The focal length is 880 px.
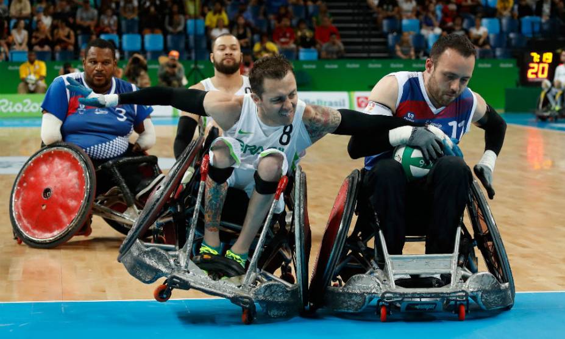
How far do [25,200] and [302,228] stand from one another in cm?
301

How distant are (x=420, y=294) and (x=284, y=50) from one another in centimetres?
1952

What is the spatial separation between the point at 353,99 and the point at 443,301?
16969 mm

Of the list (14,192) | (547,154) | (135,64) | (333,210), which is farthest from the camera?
(135,64)

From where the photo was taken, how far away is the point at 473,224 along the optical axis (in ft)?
15.4

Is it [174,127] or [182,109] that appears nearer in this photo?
[182,109]

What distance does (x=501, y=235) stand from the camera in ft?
23.0

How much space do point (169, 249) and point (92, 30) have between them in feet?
60.7

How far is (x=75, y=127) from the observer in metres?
6.77

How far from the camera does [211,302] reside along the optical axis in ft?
16.1

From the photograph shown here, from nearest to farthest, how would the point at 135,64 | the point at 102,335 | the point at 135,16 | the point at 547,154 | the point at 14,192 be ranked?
the point at 102,335, the point at 14,192, the point at 547,154, the point at 135,64, the point at 135,16

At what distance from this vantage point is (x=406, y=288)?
13.8 ft

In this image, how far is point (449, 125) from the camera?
15.9 feet

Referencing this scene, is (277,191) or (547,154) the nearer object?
(277,191)

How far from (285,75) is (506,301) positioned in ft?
5.20

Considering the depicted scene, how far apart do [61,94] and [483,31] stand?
1975 centimetres

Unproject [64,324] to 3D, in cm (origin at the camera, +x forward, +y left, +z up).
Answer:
(430, 106, -76)

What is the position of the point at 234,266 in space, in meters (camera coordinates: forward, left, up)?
(4.45, 0.24, -0.49)

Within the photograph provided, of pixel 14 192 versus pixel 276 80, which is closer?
pixel 276 80

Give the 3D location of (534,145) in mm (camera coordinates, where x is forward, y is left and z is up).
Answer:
(14805, -4245, 405)

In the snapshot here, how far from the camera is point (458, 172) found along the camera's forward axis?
435 centimetres

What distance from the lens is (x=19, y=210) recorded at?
6.62 metres

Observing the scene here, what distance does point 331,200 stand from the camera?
888 centimetres
